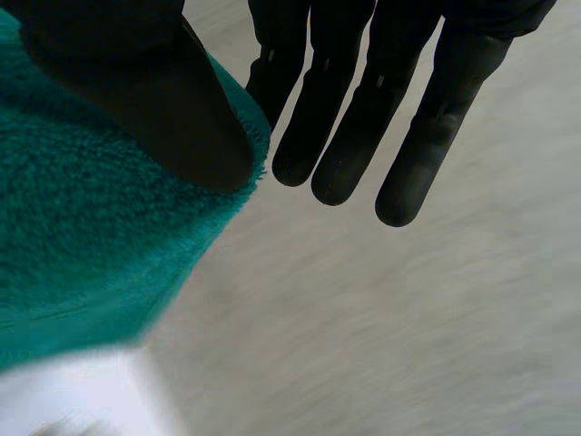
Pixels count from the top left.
How far into the scene is the point at column 376, row 381, counting from the camera? Round it. Tell me briefly.
It's roughly 57 cm from the lens.
Quick check: how far is the point at column 376, row 381 from the point at column 293, row 307? Round it. Tell me briefly.
Approximately 18 cm.
What distance is the point at column 413, row 290 from the camera at? Round it. Tell me briefly.
Close to 56 cm.
Quick sanity check: the point at column 293, row 307 more than 99 cm out from the camera? Answer yes or no.
No.
What's the camera's distance to the point at column 536, row 243? Round it. Tell me briefly.
55 cm.
What distance separates the point at column 499, row 218 from the camera? Round it. Tell me briefly.
The camera is 55 cm from the point at column 499, row 218.
